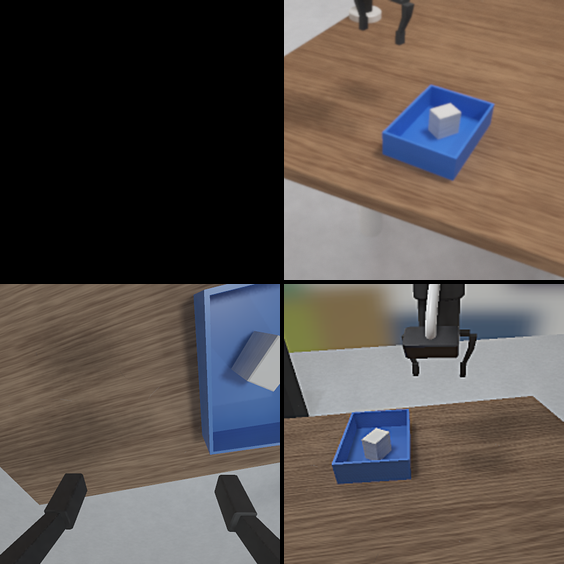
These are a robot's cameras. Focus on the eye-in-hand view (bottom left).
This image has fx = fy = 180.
1. What's the distance to the block at column 267, row 359 from the camera position?
15.9 cm.
2. What's the distance to point column 13, row 366 from the camera position?
23.4 cm.
3. What's the distance to the tray at column 248, row 402 from the camera position?
23.2 cm.
4. What's the distance to point column 170, row 305 from the camera position?
18.5 cm.
5. What's the distance to point column 268, row 449 from the camera position?
27.5 cm.
6. What's the distance to point column 152, row 544 from the camera position?
234.3 cm.
